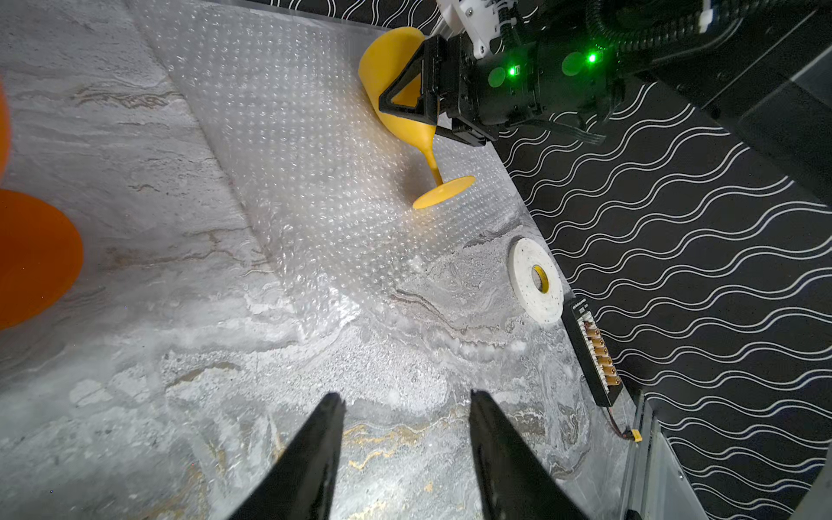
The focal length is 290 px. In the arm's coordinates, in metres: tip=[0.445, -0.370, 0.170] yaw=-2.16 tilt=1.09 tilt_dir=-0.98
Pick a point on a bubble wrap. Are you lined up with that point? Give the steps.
Bubble wrap: at (327, 179)
Going straight down, the gripper lands at: (285, 416)
Offset right in the image ≈ 0.001 m
Offset up in the image ≈ 0.192 m
Image right, in the arm's axes = (cos(yaw), sin(yaw)) = (cos(-2.16), sin(-2.16)) = (-0.556, -0.831)
Image up, in the arm's axes = (-sin(yaw), cos(yaw)) = (0.831, -0.556)
Move = offset right × image right + offset up × image up = 0.001 × (-0.556, -0.831) + 0.192 × (0.831, -0.556) = (0.159, -0.108) m
Goal = tip + move = (0.445, -0.370) + (0.159, -0.108) = (0.604, -0.478) m
Distance to move = √(0.159² + (-0.108)²) = 0.192 m
Lined up (within 0.02 m)? 0.192 ≥ 0.02, so no
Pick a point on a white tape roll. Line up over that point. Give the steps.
White tape roll: at (533, 271)
Going straight down, the gripper lands at: (285, 416)
Offset right in the image ≈ 0.341 m
Offset up in the image ≈ 0.187 m
Image right, in the arm's axes = (cos(yaw), sin(yaw)) = (cos(-2.16), sin(-2.16)) = (-0.556, -0.831)
Image up, in the arm's axes = (-sin(yaw), cos(yaw)) = (0.831, -0.556)
Move = offset right × image right + offset up × image up = 0.341 × (-0.556, -0.831) + 0.187 × (0.831, -0.556) = (-0.034, -0.387) m
Goal = tip + move = (0.445, -0.370) + (-0.034, -0.387) = (0.411, -0.757) m
Distance to move = √((-0.034)² + (-0.387)²) = 0.388 m
Lined up already (within 0.02 m)? 0.388 ≥ 0.02, so no
